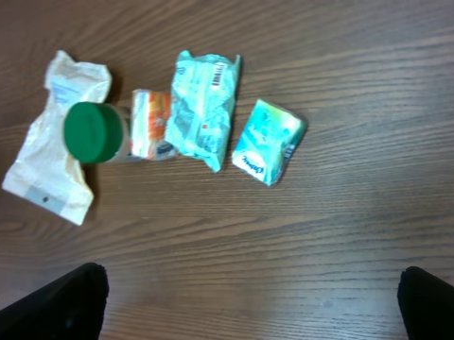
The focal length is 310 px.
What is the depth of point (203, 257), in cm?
37.8
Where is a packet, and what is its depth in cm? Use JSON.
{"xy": [203, 84], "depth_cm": 34.1}
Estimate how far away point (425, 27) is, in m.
0.274
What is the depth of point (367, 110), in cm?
29.6
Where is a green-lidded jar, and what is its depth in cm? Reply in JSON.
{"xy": [96, 122], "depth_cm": 31.9}
